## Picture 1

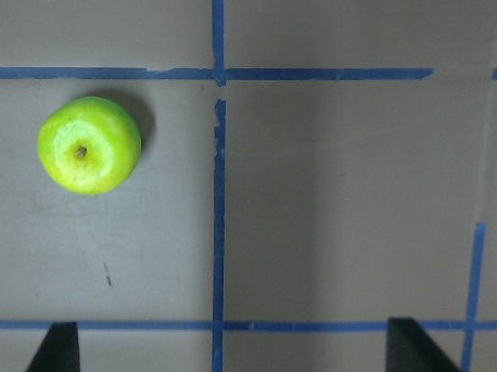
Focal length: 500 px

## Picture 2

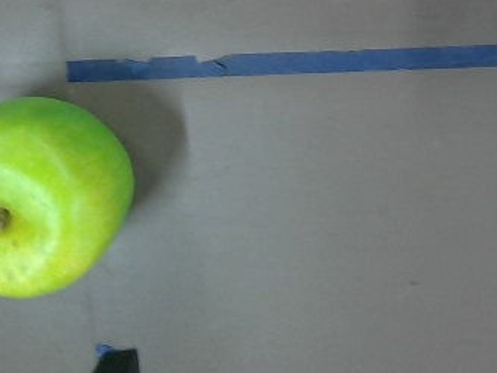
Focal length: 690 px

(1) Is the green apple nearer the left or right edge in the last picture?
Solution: left
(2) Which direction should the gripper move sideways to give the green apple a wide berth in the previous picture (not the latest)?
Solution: right
